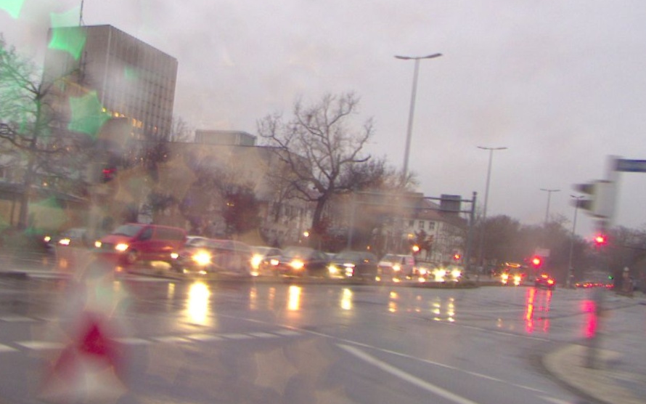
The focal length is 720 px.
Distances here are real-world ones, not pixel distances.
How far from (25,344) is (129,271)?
15.1ft

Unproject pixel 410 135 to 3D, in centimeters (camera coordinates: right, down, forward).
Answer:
(462, -347, 4129)

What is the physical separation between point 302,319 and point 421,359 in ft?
12.1

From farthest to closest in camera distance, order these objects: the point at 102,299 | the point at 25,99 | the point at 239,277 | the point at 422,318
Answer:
the point at 25,99, the point at 239,277, the point at 422,318, the point at 102,299

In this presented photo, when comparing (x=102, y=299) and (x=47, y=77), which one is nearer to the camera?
(x=102, y=299)

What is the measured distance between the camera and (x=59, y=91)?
47383mm

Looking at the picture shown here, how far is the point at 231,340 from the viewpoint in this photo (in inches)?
405

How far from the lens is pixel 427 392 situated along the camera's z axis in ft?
29.4

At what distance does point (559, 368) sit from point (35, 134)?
38.4 metres

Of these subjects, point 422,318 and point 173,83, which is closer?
point 173,83

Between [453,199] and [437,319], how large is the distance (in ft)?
159

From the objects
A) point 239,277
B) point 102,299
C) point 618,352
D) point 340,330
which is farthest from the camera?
point 239,277

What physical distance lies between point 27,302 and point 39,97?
158 ft

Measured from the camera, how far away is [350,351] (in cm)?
1115

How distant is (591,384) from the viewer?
11690 millimetres

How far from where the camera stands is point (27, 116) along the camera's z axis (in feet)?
140

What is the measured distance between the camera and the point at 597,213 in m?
13.3

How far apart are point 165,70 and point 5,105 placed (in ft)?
146

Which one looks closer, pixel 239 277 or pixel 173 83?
pixel 173 83

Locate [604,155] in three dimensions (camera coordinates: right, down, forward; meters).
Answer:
(4.70, -0.73, 13.37)

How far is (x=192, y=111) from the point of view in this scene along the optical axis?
3.76 metres

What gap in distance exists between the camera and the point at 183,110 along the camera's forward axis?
3737mm

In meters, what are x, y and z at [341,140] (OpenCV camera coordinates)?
(1.71, -6.20, 78.33)
